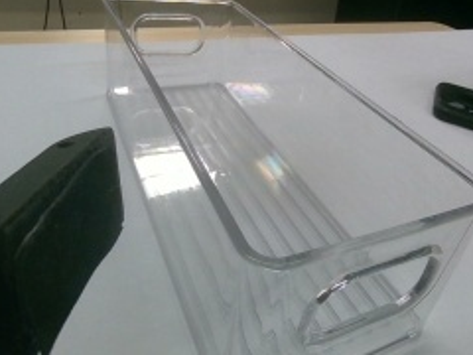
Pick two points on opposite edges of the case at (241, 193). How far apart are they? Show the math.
Physical span ≈ 12.8 cm
Endpoints: (174, 285), (330, 72)
Span in pixels = √((330 - 174)² + (285 - 72)²) = 264 px
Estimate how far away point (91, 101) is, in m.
0.316
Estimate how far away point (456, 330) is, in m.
0.186
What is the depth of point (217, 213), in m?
0.117
